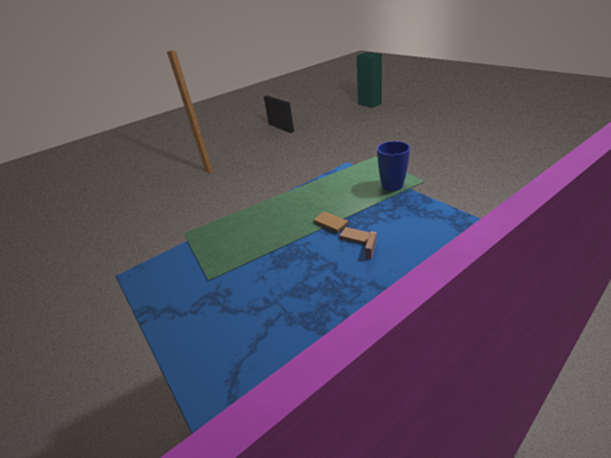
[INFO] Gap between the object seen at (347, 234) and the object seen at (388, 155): 0.204 m
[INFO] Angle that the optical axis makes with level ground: 37 degrees
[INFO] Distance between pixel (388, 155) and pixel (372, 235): 0.249 m
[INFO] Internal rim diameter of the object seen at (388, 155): 0.082 m
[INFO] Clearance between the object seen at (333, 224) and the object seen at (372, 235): 0.084 m
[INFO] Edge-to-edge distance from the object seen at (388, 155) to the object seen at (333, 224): 0.186 m
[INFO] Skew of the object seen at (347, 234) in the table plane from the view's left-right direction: 30 degrees
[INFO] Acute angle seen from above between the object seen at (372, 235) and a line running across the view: 71 degrees
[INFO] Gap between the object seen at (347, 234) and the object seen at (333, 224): 0.008 m
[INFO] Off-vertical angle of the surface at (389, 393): 0 degrees
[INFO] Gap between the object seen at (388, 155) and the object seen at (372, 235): 0.222 m
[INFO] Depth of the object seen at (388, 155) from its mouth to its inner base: 0.119 m
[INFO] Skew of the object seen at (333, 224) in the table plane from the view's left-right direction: 42 degrees
